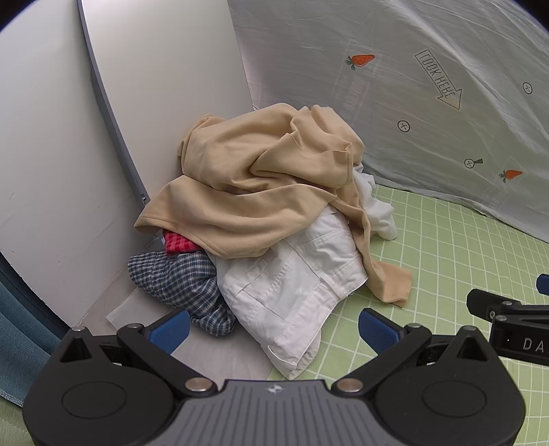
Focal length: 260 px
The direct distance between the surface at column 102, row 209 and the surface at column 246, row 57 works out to 49.7 centimeters.
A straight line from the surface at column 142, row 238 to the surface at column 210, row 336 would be 28.9 centimeters long.
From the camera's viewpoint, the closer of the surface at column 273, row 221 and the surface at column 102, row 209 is the surface at column 273, row 221.
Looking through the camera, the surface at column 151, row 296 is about 43.7 centimeters away.
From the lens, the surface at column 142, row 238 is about 51.7 centimeters away.
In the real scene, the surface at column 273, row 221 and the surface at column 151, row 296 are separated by 27.9 centimeters, point to point.
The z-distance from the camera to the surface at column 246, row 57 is 51.2 centimeters.
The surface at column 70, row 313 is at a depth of 38.4 centimeters.
